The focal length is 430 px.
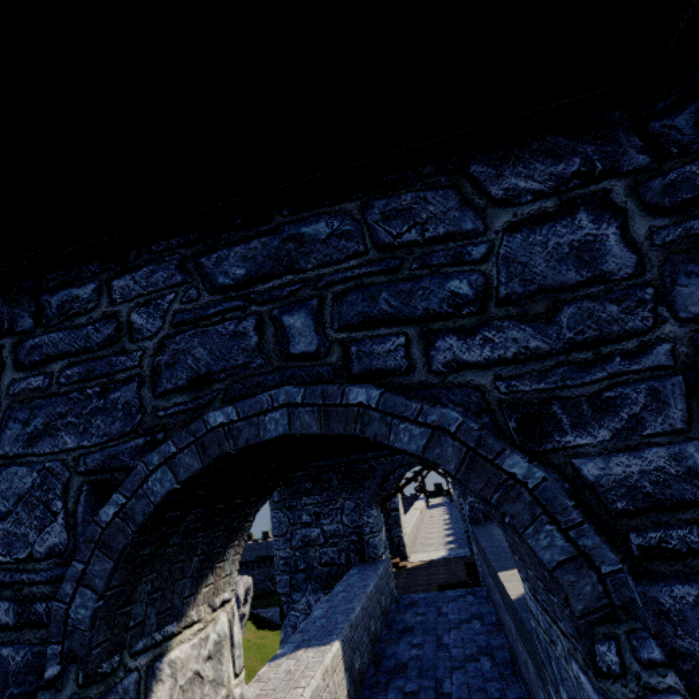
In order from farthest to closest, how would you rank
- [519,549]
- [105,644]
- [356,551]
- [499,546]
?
[356,551] → [499,546] → [519,549] → [105,644]

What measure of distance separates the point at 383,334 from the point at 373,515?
480 inches

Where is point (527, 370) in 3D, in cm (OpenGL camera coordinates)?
(103, -11, -260)

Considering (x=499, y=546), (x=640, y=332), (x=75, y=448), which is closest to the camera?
(x=640, y=332)

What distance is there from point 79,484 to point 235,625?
2419 mm

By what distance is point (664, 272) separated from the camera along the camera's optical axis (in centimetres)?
259

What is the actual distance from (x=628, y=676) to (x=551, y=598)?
58cm

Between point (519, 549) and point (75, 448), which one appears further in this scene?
point (519, 549)

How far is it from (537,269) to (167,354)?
8.49 feet

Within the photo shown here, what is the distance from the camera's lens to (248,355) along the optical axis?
2964mm

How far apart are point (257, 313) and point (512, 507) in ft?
6.50

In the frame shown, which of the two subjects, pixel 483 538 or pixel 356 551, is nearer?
pixel 483 538

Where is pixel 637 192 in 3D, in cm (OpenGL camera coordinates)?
(178, 98, -274)

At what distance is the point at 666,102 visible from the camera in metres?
2.78

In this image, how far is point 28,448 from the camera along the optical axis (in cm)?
312

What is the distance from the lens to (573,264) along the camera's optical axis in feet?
8.87

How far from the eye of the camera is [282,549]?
14.1m

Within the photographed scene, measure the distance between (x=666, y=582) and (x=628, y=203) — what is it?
2.10 metres

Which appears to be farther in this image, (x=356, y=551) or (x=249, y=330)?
(x=356, y=551)

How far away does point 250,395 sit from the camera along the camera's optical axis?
2882 mm

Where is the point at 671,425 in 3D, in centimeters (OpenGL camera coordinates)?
(168, -39, -239)

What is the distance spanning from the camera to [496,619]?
10.3m

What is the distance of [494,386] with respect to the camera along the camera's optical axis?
2.61 m
